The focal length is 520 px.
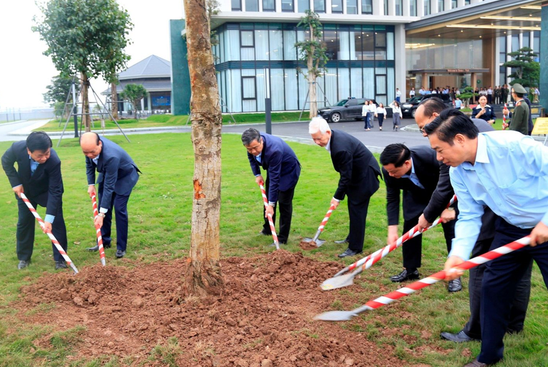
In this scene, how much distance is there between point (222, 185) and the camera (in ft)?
35.9

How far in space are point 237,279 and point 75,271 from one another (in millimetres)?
2124

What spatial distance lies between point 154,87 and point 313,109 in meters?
27.3

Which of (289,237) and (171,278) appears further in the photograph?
(289,237)

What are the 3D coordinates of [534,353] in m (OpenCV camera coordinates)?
(1.89, 1.23, 3.75)

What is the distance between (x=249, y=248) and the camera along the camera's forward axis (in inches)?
268

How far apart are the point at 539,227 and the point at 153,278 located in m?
3.98

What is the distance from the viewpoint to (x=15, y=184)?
610 cm

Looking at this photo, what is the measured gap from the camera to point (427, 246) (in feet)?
21.7

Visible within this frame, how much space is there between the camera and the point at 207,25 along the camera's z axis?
4545 millimetres

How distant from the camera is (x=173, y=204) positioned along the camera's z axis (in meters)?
9.48

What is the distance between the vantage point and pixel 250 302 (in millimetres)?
4721

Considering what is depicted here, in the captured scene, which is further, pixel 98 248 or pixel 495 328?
pixel 98 248

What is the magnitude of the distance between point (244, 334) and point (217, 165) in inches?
58.6

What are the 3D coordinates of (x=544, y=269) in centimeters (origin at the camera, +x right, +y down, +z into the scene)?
(166, 53, 317)

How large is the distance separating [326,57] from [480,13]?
980cm

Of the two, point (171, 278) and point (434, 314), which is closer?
point (434, 314)

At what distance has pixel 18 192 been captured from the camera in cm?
606

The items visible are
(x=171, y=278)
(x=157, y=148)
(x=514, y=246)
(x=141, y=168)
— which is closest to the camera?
(x=514, y=246)

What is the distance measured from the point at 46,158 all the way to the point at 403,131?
62.7ft

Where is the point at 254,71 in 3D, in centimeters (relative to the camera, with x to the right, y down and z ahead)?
(-146, -820, 3813)

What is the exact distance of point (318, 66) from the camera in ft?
118

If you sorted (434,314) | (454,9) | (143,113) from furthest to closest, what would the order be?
1. (143,113)
2. (454,9)
3. (434,314)
